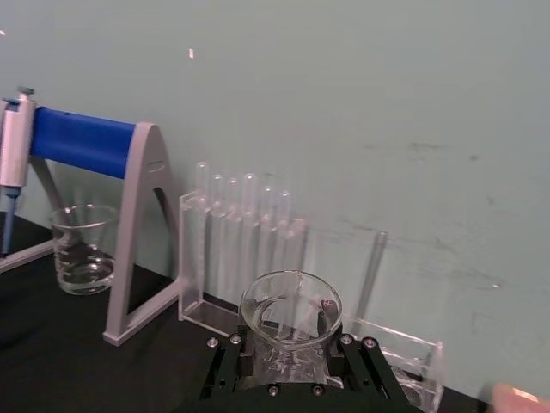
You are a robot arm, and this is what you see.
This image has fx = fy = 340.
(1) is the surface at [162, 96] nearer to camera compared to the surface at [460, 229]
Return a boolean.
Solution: False
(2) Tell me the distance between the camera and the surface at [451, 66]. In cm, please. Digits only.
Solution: 32.2
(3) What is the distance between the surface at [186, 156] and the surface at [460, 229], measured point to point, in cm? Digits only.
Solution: 36.6
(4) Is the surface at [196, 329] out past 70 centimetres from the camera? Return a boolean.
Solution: False
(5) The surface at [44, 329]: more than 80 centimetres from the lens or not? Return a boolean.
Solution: False
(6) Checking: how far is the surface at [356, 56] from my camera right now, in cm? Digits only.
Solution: 35.6
